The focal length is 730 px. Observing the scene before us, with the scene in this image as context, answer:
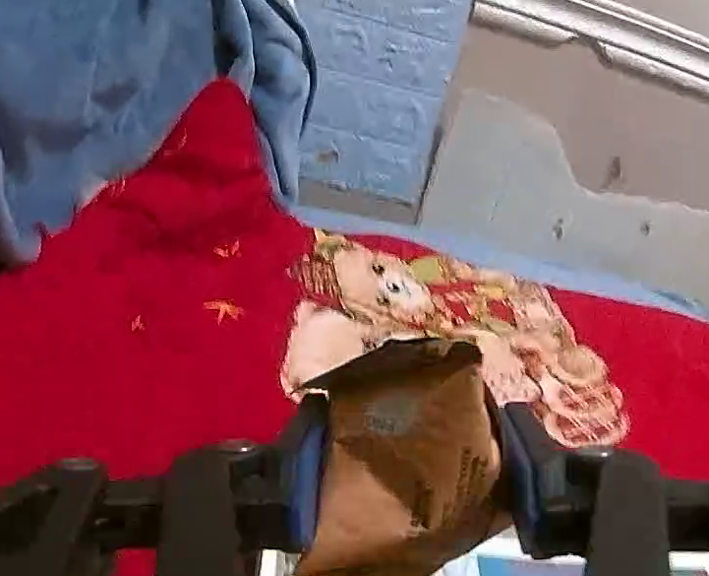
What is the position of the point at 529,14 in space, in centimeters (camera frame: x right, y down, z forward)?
(24.7, -39.1, 97.6)

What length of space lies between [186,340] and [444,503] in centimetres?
42.0

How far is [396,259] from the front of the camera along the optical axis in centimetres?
73.6

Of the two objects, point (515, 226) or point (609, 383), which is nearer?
point (609, 383)

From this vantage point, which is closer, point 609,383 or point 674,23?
point 609,383

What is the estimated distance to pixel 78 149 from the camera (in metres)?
0.627

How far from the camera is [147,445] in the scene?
0.409 meters

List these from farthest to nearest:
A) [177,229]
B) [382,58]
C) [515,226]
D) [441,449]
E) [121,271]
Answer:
1. [515,226]
2. [382,58]
3. [177,229]
4. [121,271]
5. [441,449]

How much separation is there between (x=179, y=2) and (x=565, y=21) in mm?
592

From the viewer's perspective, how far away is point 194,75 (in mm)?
666

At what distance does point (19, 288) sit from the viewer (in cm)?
50.2

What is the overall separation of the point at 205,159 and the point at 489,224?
54.7 cm

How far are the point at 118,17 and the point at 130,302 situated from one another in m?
0.267

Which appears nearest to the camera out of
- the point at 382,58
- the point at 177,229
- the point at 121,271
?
the point at 121,271

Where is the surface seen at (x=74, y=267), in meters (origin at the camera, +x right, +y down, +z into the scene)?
(-0.225, -0.014, 0.558)

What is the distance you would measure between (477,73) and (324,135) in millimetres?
235

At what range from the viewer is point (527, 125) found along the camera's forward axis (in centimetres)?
103.9

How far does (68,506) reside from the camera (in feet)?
0.277

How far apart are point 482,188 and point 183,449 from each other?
2.474 ft

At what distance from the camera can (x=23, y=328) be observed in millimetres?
465

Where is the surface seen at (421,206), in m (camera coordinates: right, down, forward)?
(0.098, -0.121, 1.075)

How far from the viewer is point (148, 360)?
48.6 cm

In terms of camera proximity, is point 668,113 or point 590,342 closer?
point 590,342
